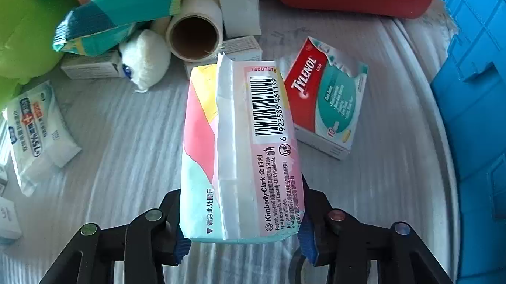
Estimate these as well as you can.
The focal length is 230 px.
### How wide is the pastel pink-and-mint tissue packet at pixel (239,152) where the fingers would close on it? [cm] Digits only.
4.2

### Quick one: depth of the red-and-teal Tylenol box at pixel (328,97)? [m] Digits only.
0.178

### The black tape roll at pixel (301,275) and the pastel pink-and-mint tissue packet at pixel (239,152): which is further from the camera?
black tape roll

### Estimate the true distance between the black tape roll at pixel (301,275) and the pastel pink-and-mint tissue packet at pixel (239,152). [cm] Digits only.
10.1

